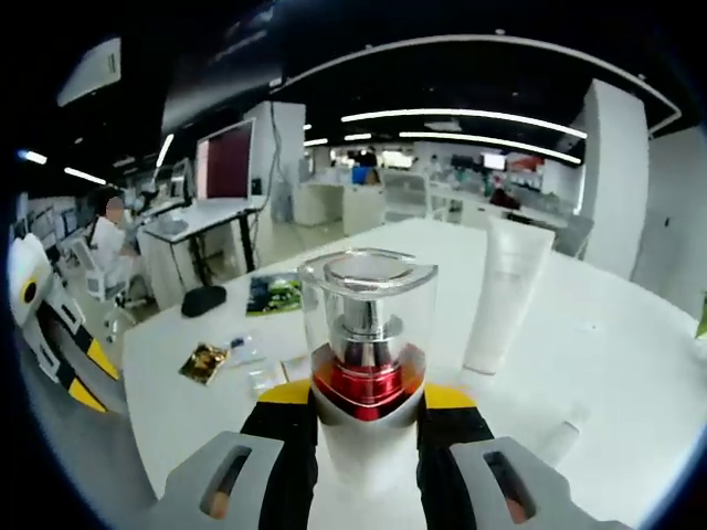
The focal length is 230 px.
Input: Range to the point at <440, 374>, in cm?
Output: 25.6 cm
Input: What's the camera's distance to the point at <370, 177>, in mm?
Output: 2756 mm
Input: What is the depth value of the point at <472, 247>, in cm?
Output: 70.2 cm
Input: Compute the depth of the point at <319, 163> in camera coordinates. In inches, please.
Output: 186.4 in
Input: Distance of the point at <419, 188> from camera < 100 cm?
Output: no
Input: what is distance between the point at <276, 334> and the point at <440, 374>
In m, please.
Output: 0.230 m
